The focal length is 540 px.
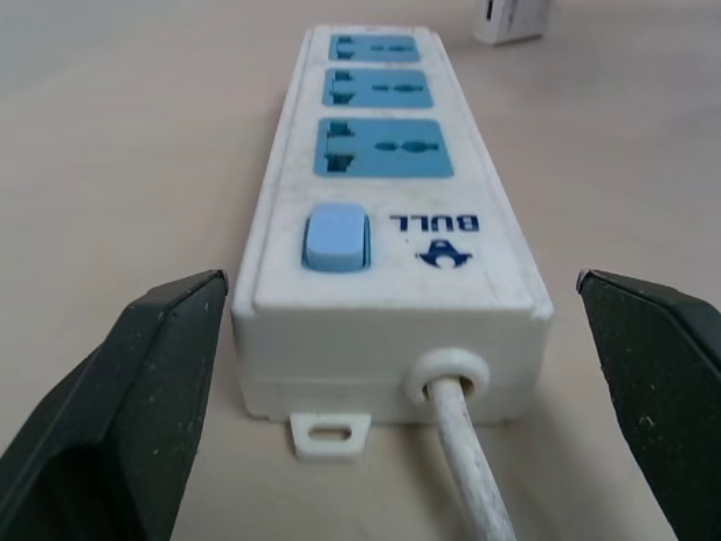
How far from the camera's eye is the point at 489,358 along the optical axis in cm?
10.6

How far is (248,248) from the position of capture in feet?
0.353

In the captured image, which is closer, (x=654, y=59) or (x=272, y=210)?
(x=272, y=210)

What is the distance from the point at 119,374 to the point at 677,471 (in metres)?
0.074

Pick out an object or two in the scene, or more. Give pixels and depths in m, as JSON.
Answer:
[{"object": "white charger", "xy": [515, 6], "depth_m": 0.303}]

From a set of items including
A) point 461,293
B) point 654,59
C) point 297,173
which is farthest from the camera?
point 654,59

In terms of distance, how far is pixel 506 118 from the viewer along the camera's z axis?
236mm

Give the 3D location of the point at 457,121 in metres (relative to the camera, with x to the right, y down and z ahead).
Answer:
(0.028, -0.043, 0.155)

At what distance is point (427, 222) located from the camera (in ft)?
0.373

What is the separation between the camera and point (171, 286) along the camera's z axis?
90 millimetres

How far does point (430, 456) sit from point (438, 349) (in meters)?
0.024

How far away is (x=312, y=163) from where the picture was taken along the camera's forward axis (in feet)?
0.442

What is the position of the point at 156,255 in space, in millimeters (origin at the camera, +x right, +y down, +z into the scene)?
(-61, -5, 160)

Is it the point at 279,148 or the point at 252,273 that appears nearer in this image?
the point at 252,273

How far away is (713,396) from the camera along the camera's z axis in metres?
0.067

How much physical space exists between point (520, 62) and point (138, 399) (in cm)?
28.2

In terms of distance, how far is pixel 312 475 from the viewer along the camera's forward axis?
107 millimetres

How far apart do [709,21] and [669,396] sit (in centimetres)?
39.2
